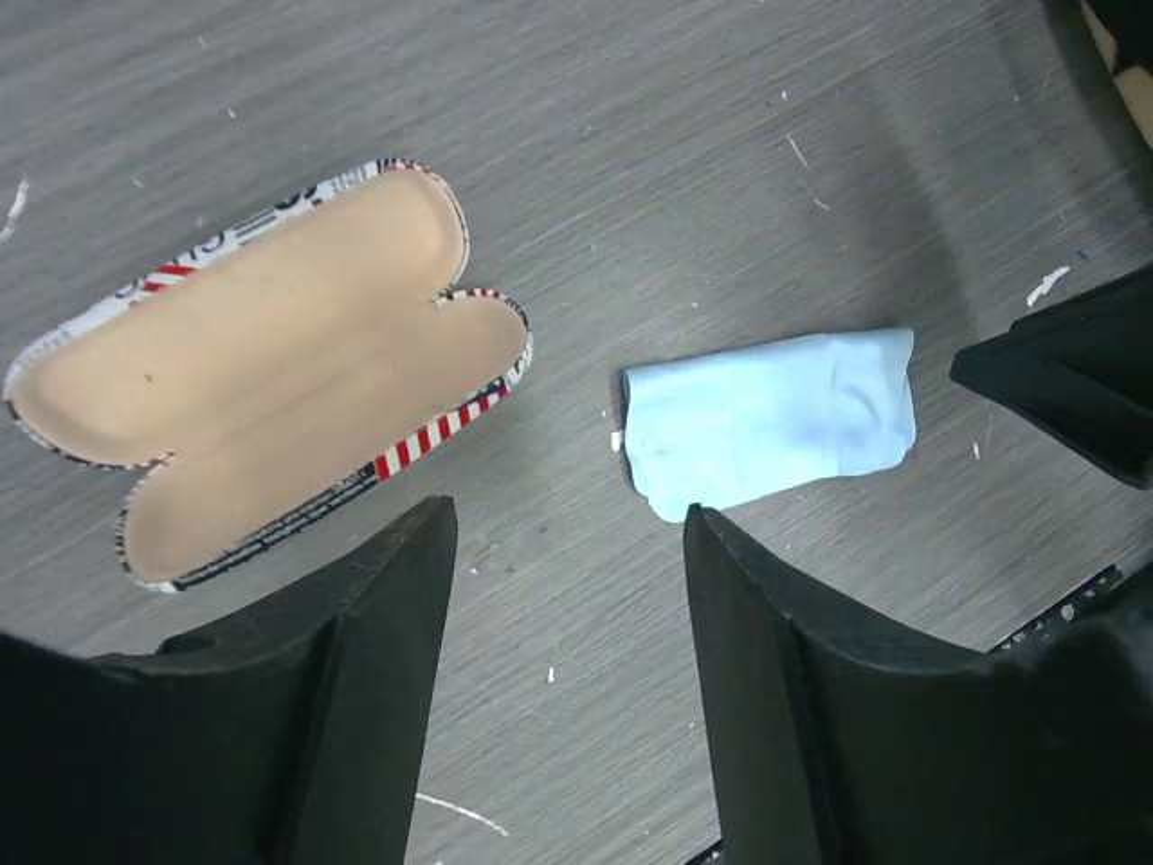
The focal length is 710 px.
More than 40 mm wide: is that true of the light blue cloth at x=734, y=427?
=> yes
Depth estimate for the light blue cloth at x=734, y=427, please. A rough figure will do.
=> around 12 in
